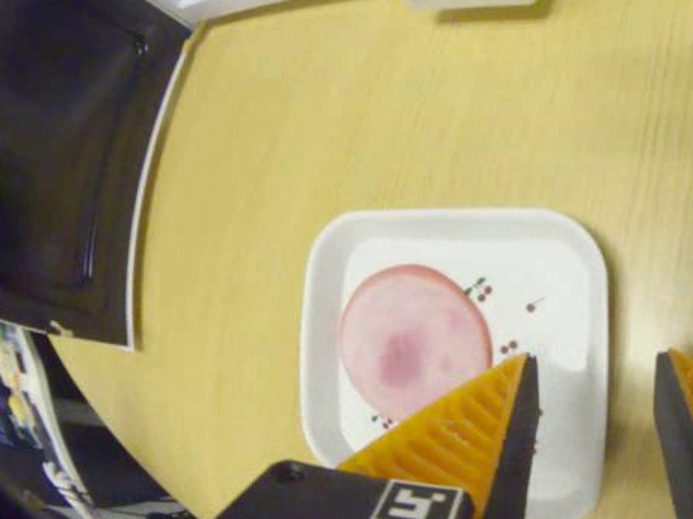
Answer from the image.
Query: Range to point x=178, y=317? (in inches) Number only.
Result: 15
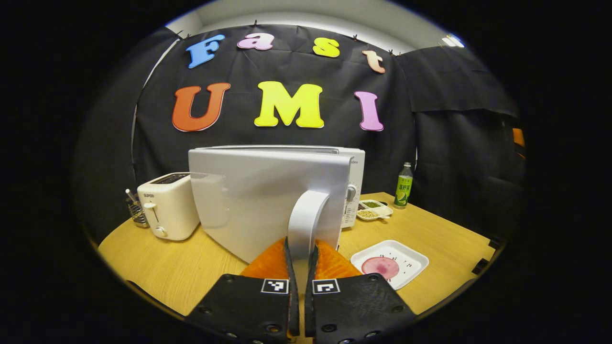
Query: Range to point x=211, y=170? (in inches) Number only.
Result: 8
